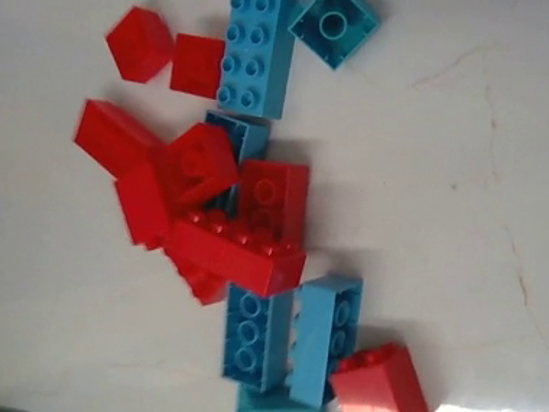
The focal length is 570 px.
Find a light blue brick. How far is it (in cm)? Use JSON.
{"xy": [325, 321], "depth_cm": 28.3}
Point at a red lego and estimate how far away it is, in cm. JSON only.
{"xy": [377, 388], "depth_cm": 27.2}
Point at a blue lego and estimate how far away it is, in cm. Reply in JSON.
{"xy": [335, 19], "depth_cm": 27.8}
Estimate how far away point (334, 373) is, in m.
0.285
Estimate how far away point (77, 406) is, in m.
0.452
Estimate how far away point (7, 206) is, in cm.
46.6
